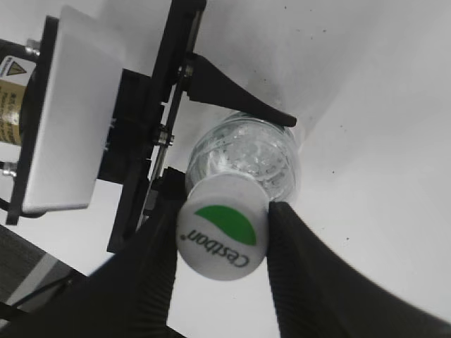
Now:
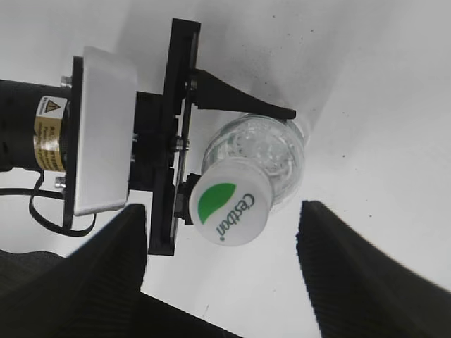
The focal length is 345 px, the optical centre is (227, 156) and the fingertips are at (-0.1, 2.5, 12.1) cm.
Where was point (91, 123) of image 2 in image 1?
[59, 103]
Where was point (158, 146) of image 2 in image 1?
[137, 137]
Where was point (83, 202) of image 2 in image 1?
[35, 199]
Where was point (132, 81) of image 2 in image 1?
[117, 59]
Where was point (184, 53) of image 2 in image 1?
[182, 33]
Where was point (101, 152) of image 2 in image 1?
[66, 140]
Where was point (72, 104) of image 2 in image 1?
[37, 75]
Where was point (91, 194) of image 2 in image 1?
[47, 191]
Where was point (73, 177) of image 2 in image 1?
[28, 164]
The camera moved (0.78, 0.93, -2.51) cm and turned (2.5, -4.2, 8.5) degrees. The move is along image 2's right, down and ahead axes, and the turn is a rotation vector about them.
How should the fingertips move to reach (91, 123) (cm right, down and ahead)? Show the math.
Same point in image 1: (59, 103)
Lens distortion: small
Corrected for the turn = (59, 103) rotated by (-2.5, 4.2, -8.5) degrees = (85, 142)
Shift in y = 142 - 123 = 19 px
Pixels from centre = 142 - 156 = -14 px
Depth = (focal length * move down - pixels from centre * move ahead) / shift = (345 * 0.93 - (-14) * (-2.51)) / 19 = (320.85 - 35.14) / 19 = 285.71 / 19 = 15.0 cm
Right of the camera = (x - centre x) * depth / focal length = (91 - 227) * 15.0 / 345 = -5.9 cm
Down from the camera = (y - centre y) * depth / focal length = (123 - 156) * 15.0 / 345 = -1.4 cm
Offset = (right, down, depth) - fingertips = (-5.9, -1.4, 15.0) - (-0.1, 2.5, 12.1) = (-5.8, -3.9, 2.9) cm
Is that point where the fingertips would close? no
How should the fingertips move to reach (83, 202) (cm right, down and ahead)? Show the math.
Same point in image 1: (35, 199)
Lens distortion: small
Corrected for the turn = (35, 199) rotated by (-2.5, 4.2, -8.5) degrees = (75, 238)
Shift in y = 238 - 202 = 36 px
Pixels from centre = 238 - 156 = 82 px
Depth = (focal length * move down - pixels from centre * move ahead) / shift = (345 * 0.93 - 82 * (-2.51)) / 36 = (320.85 - (-205.82)) / 36 = 526.67 / 36 = 14.6 cm
Right of the camera = (x - centre x) * depth / focal length = (83 - 227) * 14.6 / 345 = -6.1 cm
Down from the camera = (y - centre y) * depth / focal length = (202 - 156) * 14.6 / 345 = 1.9 cm
Offset = (right, down, depth) - fingertips = (-6.1, 1.9, 14.6) - (-0.1, 2.5, 12.1) = (-6.0, -0.6, 2.5) cm
Is that point where the fingertips would close? no
